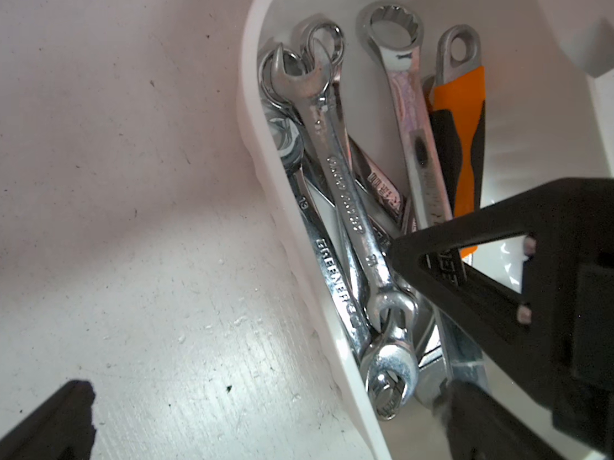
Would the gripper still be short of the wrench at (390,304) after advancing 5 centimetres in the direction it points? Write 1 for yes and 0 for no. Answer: 1
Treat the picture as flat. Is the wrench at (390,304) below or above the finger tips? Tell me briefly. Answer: The wrench at (390,304) appears above the finger tips in the picture.
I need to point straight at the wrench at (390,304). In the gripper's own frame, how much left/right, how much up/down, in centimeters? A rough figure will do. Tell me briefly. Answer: You'd move 7 centimetres to the right and 5 centimetres down.
